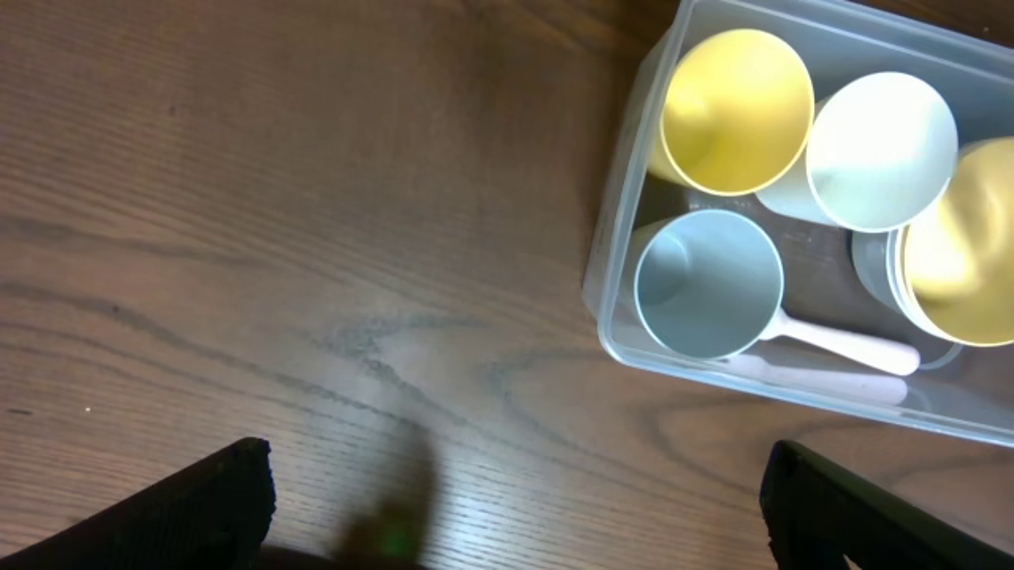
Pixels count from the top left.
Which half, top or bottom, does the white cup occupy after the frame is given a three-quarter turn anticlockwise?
bottom

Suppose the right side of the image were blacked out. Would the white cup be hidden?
yes

